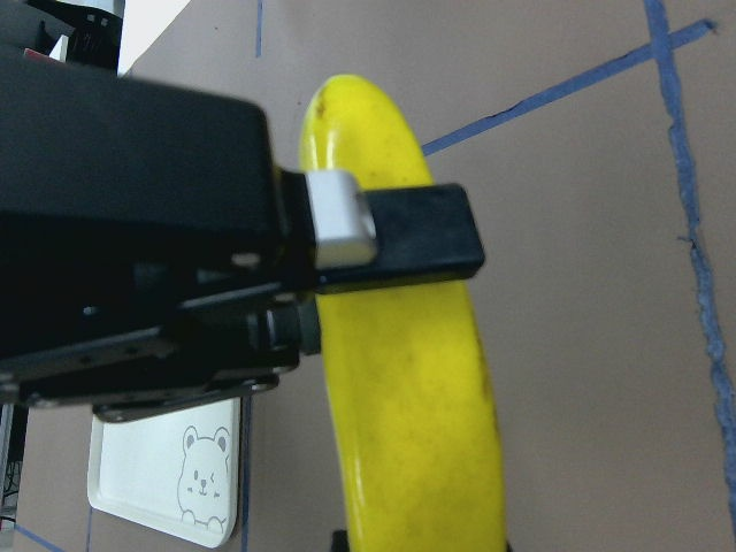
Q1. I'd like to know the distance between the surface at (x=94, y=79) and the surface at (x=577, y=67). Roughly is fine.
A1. My estimate is 12 inches.

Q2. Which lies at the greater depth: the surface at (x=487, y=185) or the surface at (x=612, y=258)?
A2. My answer is the surface at (x=487, y=185).

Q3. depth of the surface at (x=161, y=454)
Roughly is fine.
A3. About 25 inches.

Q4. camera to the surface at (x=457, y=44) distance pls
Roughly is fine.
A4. It's roughly 16 inches from the lens.

